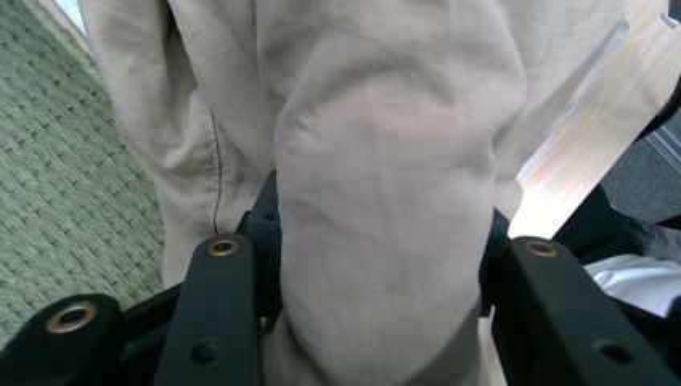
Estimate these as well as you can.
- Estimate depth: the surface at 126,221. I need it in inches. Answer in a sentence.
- Along the camera's viewing axis, the surface at 126,221 is 10.3 in out.
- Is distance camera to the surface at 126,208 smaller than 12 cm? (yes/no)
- no
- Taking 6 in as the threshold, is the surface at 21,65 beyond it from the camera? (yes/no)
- yes
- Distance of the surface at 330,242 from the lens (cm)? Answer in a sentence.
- The surface at 330,242 sits 7.0 cm from the camera.
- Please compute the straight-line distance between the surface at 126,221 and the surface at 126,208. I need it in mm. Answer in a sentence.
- Between the surface at 126,221 and the surface at 126,208, the distance is 10 mm.
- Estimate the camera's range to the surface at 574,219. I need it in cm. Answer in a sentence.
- The range from the camera to the surface at 574,219 is 37.1 cm.
